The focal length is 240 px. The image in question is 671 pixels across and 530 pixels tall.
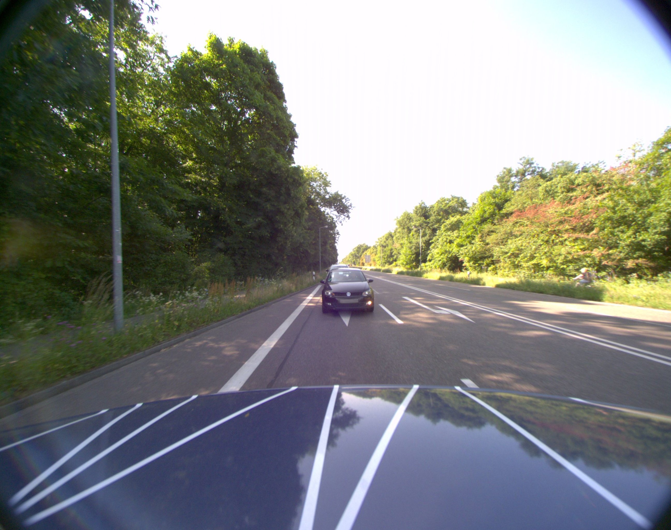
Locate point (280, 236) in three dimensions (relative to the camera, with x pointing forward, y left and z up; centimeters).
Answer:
(1672, 402, 218)

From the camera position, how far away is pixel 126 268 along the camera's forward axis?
9105 millimetres

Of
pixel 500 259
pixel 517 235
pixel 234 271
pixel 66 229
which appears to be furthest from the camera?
pixel 517 235

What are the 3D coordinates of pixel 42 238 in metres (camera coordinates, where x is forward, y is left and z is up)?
(5.91, 7.38, 0.73)

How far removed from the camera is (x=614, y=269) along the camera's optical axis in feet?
53.8

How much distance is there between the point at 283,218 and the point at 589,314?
623 inches

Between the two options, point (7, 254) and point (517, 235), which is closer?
point (7, 254)

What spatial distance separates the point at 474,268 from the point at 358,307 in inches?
1042

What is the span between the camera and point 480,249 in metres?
27.1

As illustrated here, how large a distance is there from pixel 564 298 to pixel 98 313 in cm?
1940

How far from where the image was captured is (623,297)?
374 inches

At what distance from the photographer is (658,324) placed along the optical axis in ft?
21.2

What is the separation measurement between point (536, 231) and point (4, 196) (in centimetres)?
3109

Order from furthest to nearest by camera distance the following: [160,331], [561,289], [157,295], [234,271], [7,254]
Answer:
[234,271]
[561,289]
[157,295]
[7,254]
[160,331]

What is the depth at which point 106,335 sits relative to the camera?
4188 millimetres

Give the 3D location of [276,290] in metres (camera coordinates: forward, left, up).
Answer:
(10.88, 2.77, -1.05)

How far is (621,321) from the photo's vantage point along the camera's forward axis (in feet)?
22.4

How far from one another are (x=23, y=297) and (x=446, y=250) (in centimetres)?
3548

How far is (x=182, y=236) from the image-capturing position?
1124 cm

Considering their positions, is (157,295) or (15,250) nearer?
(15,250)

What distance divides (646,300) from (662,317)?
1800 mm

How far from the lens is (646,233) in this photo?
44.3ft

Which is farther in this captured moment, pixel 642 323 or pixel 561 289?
pixel 561 289
